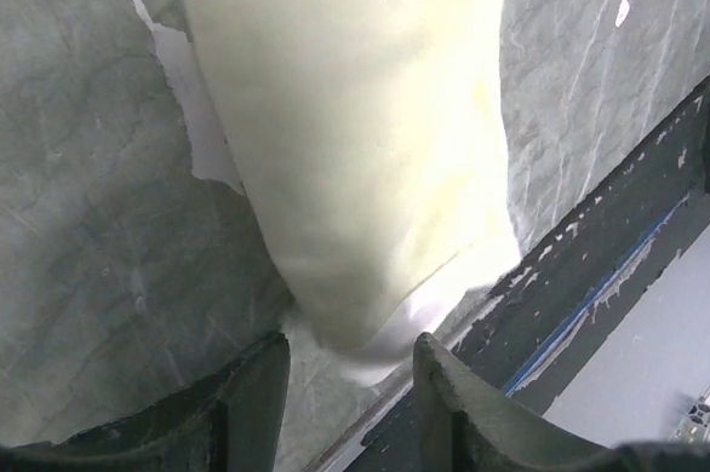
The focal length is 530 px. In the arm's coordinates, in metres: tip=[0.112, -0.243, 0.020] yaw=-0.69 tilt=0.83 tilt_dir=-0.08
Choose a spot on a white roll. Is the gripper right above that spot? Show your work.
White roll: at (351, 69)
Spot straight below the gripper: (345, 339)
Error right in the picture ≈ -0.006 m
Error up in the picture ≈ 0.073 m
Picture right, in the arm's axes = (cos(yaw), sin(yaw)) = (cos(-0.69), sin(-0.69)) = (0.771, -0.637)
Picture up, in the arm's axes = (-sin(yaw), cos(yaw)) = (0.637, 0.771)
Move = error right × picture right + error up × picture up = -0.006 × (0.771, -0.637) + 0.073 × (0.637, 0.771) = (0.042, 0.060) m
Target = tip + move = (0.112, -0.243) + (0.042, 0.060) = (0.154, -0.183) m
Length of the move = √(0.042² + 0.060²) = 0.073 m
Lined up (within 0.02 m)? 0.073 ≥ 0.02, so no
